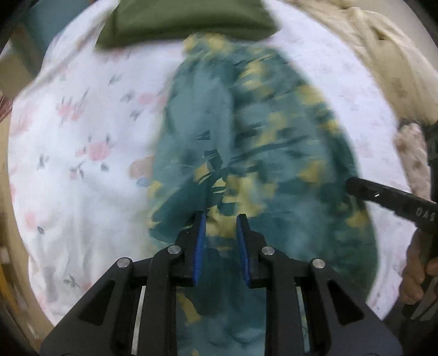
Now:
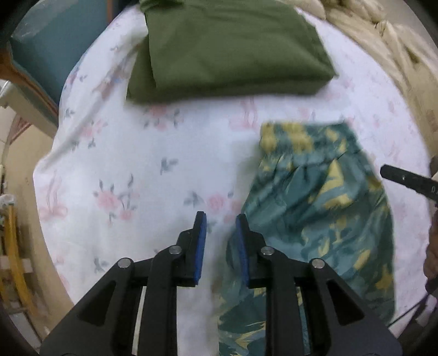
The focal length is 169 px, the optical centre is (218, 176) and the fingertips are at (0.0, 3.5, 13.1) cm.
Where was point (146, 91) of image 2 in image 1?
[110, 39]
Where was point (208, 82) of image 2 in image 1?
[157, 27]
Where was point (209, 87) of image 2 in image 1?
[159, 31]
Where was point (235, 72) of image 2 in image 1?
[179, 19]
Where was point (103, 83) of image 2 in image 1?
[79, 41]
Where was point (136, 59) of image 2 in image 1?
[107, 21]
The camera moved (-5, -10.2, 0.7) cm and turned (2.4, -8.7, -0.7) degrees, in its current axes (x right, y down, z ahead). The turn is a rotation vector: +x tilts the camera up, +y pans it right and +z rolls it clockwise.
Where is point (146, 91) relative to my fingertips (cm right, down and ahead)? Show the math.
In image 1: (110, 39)
Lens distortion: too large to triangulate
Depth by eye ~ 17.1 cm
Right of the camera ~ -8.7 cm
Down from the camera ~ -10.3 cm
From the fingertips = (right, down, depth) - fingertips = (-8.7, -10.3, 17.1) - (0.0, 3.5, 13.1) = (-8.7, -13.8, 4.0) cm
Would the fingertips close on that exact spot? no
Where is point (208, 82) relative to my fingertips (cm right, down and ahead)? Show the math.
In image 1: (157, 27)
Lens distortion: too large to triangulate
Depth by eye ~ 17.0 cm
Right of the camera ~ -1.2 cm
Down from the camera ~ -10.7 cm
From the fingertips = (right, down, depth) - fingertips = (-1.2, -10.7, 17.0) - (0.0, 3.5, 13.1) = (-1.2, -14.2, 3.9) cm
Would the fingertips close on that exact spot? no
